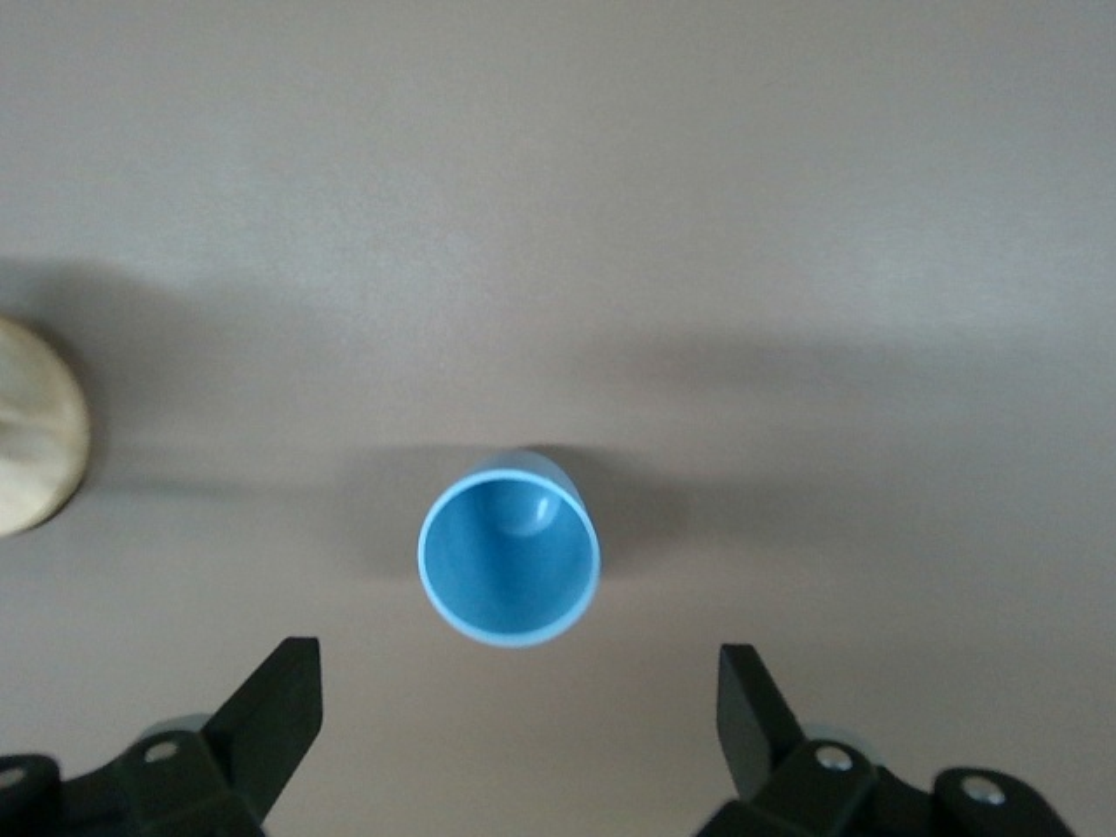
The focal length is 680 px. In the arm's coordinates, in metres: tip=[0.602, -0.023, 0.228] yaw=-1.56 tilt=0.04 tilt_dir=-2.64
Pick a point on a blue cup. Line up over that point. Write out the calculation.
Blue cup: at (510, 550)
Spot straight below the gripper: (537, 484)
Offset right in the image: about -0.016 m
Offset up in the image: about -0.037 m
Image right, in the arm's axes = (cos(yaw), sin(yaw)) = (cos(-1.56), sin(-1.56)) = (0.011, -1.000)
Image up, in the arm's axes = (-sin(yaw), cos(yaw)) = (1.000, 0.011)
Move = offset right * image right + offset up * image up = -0.016 * (0.011, -1.000) + (-0.037) * (1.000, 0.011) = (-0.037, 0.016) m
Goal = tip + move = (0.602, -0.023) + (-0.037, 0.016) = (0.565, -0.007) m
Length of the move = sqrt((-0.037)^2 + 0.016^2) = 0.040 m
Lined up to begin with (within 0.02 m)? 0.040 >= 0.02, so no
